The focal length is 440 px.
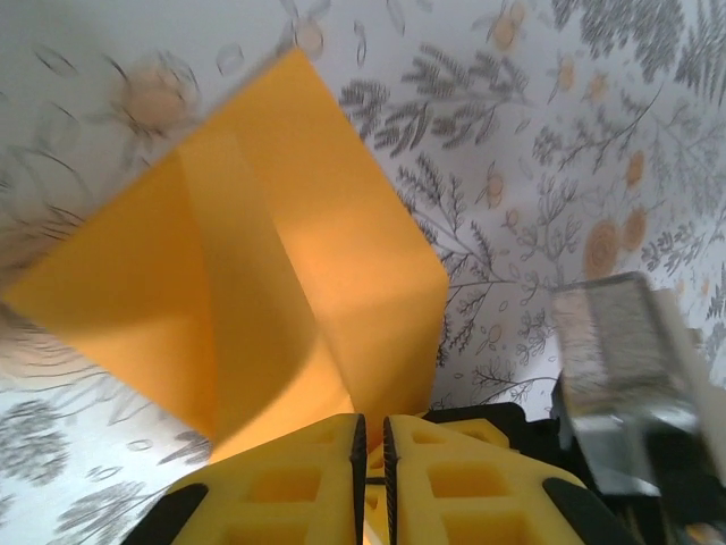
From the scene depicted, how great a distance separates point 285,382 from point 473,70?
135 millimetres

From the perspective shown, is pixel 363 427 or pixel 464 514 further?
pixel 363 427

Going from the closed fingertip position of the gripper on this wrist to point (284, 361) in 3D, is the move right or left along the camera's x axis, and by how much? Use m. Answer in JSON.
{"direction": "left", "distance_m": 0.027}

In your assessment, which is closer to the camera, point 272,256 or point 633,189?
point 272,256

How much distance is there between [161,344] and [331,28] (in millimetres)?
104

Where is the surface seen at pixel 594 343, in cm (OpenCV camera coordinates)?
(5.2, 1.6, 10.0)

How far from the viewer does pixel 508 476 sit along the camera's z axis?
0.218 feet

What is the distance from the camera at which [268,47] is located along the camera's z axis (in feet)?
0.404

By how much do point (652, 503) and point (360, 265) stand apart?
10.3cm

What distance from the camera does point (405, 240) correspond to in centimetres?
16.6

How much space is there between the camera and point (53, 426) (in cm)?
11.0

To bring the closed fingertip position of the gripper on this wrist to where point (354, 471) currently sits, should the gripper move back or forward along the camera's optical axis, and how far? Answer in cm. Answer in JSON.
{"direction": "back", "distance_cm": 2.2}

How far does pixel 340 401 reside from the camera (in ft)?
0.526

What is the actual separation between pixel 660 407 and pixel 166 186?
0.402ft

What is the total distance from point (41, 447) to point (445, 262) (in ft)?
0.468

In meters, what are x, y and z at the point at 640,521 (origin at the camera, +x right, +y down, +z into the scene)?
(0.060, 0.055, 0.097)

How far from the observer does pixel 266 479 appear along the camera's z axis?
0.228ft

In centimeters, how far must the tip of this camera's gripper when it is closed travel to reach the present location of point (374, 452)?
8.4

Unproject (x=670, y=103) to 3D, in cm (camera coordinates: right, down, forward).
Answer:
(19.0, -10.6, 27.3)

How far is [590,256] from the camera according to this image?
0.249 meters

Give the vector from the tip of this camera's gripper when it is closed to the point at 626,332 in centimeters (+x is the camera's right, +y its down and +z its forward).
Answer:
(5.7, -2.1, 0.5)

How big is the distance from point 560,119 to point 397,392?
0.148 metres

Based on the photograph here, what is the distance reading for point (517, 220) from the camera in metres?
0.204

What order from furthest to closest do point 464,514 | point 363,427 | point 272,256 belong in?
point 272,256
point 363,427
point 464,514

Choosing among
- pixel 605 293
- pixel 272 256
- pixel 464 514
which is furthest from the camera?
pixel 272 256

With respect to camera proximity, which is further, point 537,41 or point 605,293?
point 537,41

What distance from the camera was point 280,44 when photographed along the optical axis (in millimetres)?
125
